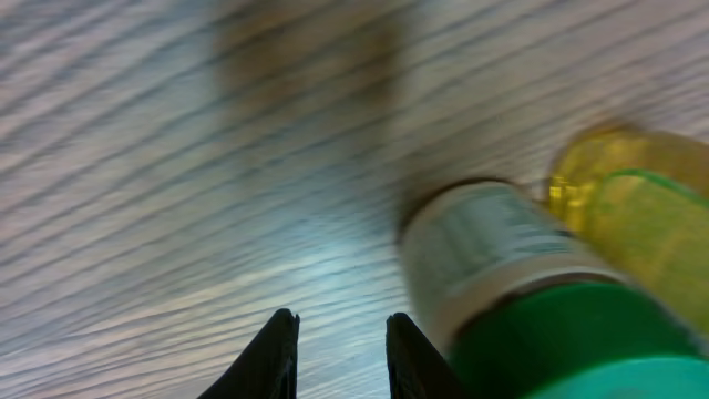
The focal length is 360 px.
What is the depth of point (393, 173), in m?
0.142
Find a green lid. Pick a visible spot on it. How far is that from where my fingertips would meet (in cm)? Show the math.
Where the fingertips would meet: at (350, 329), depth ≈ 9.5 cm
Green lid: at (582, 326), depth ≈ 8.3 cm
Forward = object depth - fingertip depth = 8.3 - 9.5 = -1.2 cm
Right of the fingertips ≈ 5.4 cm
Down from the fingertips ≈ -0.5 cm
Straight-line distance = √(forward² + right² + down²) = √((-1.2)² + 5.4² + (-0.5)²) = 5.6 cm
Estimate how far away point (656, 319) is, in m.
0.085
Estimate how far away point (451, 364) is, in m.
0.097
